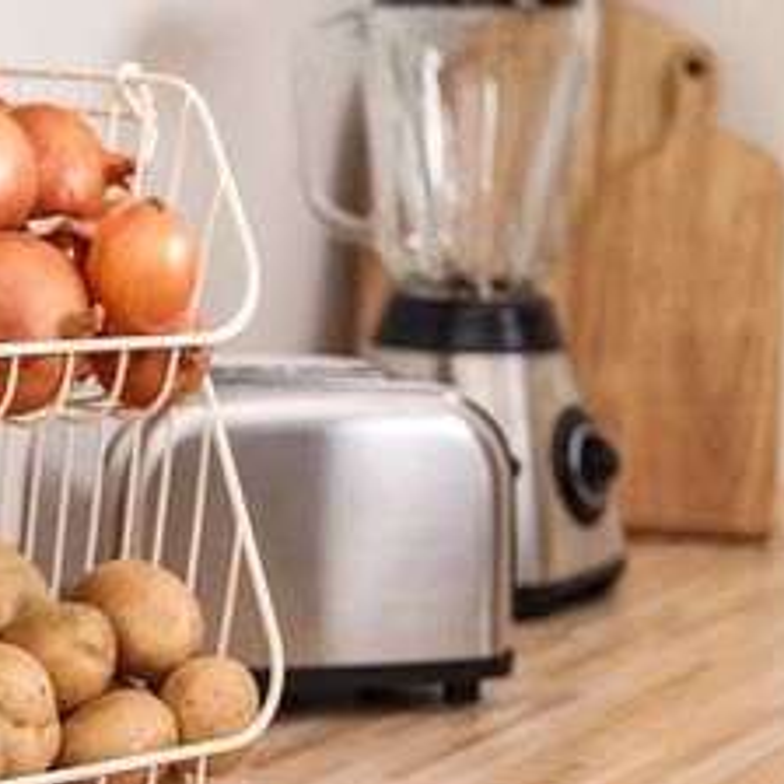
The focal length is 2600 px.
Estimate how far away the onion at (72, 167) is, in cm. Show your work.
Endpoints: (10, 111), (134, 172)
Real size ≈ 5.5 cm
Size in the image = √((134 − 10)² + (172 − 111)²) = 138 px
Distance from the camera = focal length × real size / size in the image = 2600 × 5.5 / 138 = 103.6 cm
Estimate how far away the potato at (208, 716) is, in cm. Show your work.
Endpoints: (194, 657), (240, 765)
Real size ≈ 4.7 cm
Size in the image = √((240 − 194)² + (765 − 657)²) = 117 px
Distance from the camera = focal length × real size / size in the image = 2600 × 4.7 / 117 = 104.4 cm
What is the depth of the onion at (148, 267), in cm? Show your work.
Endpoints: (141, 199), (141, 336)
Real size ≈ 5.2 cm
Size in the image = 336 − 199 = 137 px
Distance from the camera = focal length × real size / size in the image = 2600 × 5.2 / 137 = 98.7 cm
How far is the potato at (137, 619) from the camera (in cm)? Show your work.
Endpoints: (101, 563), (171, 672)
Real size ≈ 5.3 cm
Size in the image = √((171 − 101)² + (672 − 563)²) = 130 px
Distance from the camera = focal length × real size / size in the image = 2600 × 5.3 / 130 = 106.0 cm
